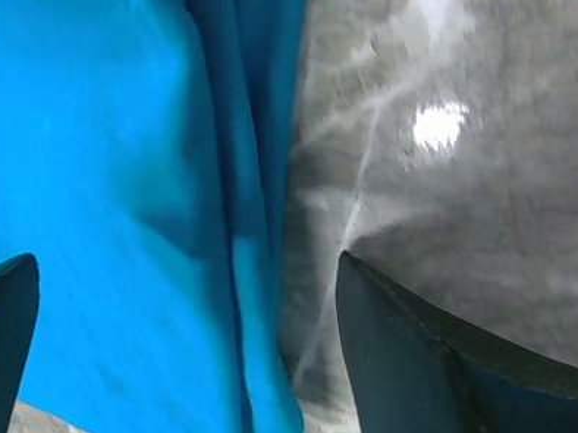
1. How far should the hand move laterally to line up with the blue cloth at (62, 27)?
1.1 inches to the left
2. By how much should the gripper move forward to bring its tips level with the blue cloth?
1.3 inches
